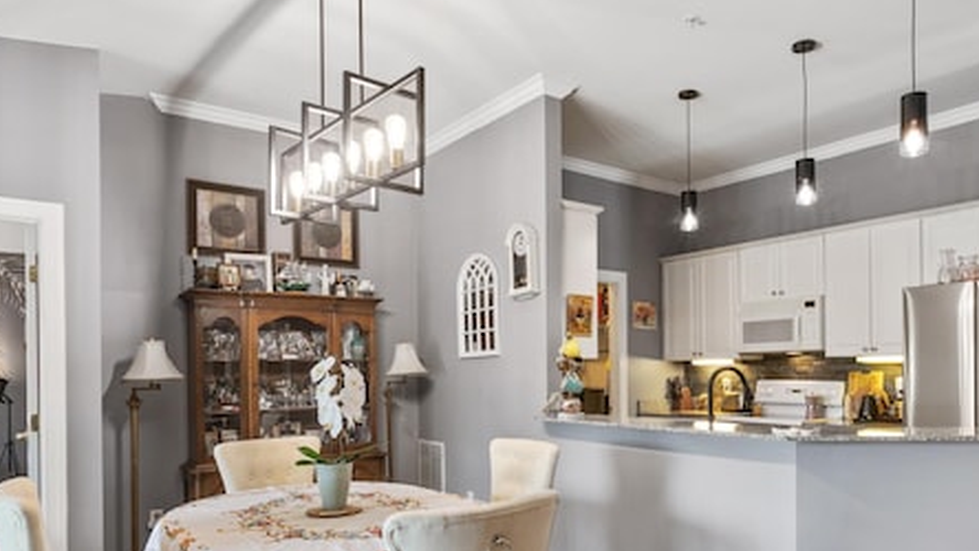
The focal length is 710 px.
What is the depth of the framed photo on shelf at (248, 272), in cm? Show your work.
Edge pixels: (223, 263), (272, 263)
Real size ≈ 32.5 cm
Size in pixels = 272 - 223 = 49 px
Distance = focal length · real size / size in pixels = 710 · 32.5 / 49 = 470.9 cm
